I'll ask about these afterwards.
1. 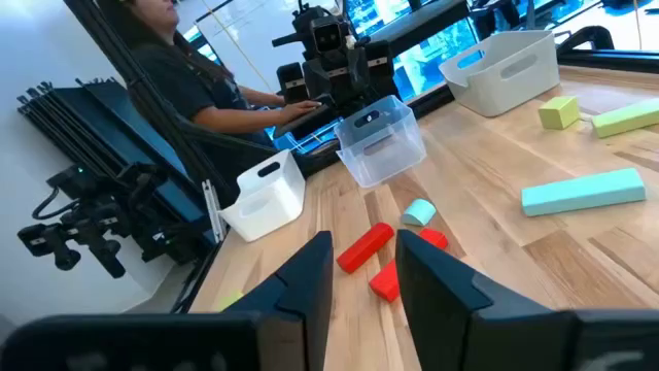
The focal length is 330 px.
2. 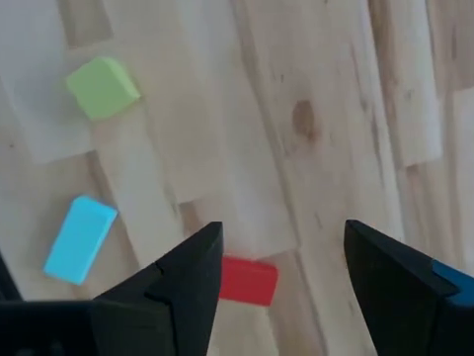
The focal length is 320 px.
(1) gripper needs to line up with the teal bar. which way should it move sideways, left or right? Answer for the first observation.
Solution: right
